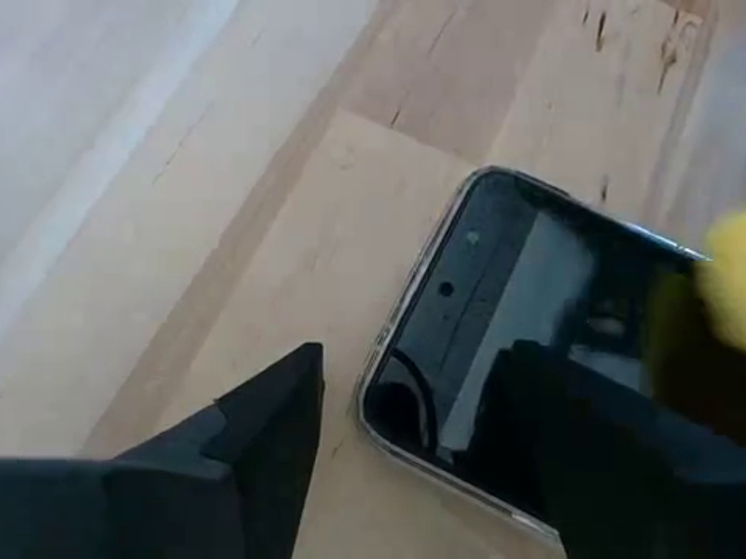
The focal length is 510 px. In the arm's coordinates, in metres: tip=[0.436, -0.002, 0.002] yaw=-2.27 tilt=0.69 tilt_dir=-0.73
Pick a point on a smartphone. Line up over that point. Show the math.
Smartphone: pixel (521, 336)
Going straight down, the gripper lands at: (416, 373)
Gap right in the picture ~ 0.022 m
Gap up in the picture ~ 0.007 m
Picture right, in the arm's axes = (cos(yaw), sin(yaw)) = (cos(-2.27), sin(-2.27)) = (-0.644, -0.765)
Picture up, in the arm's axes = (-sin(yaw), cos(yaw)) = (0.765, -0.644)
Move = gap right * picture right + gap up * picture up = 0.022 * (-0.644, -0.765) + 0.007 * (0.765, -0.644) = (-0.009, -0.021) m
Target = tip + move = (0.436, -0.002) + (-0.009, -0.021) = (0.427, -0.023) m
Distance to move = sqrt((-0.009)**2 + (-0.021)**2) = 0.023 m
Lined up already (within 0.02 m)? 0.023 >= 0.02, so no
